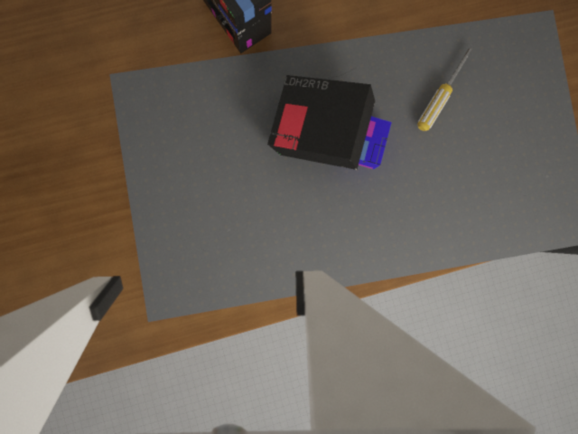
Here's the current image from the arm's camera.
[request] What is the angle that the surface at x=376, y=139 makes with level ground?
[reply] About 0 degrees.
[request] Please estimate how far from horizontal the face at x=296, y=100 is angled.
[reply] About 22 degrees.
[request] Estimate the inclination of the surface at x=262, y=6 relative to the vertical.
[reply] About 1 degree.
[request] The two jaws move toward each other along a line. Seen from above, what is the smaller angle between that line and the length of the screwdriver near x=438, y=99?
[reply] About 56 degrees.
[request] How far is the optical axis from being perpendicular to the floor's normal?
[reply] About 86 degrees.
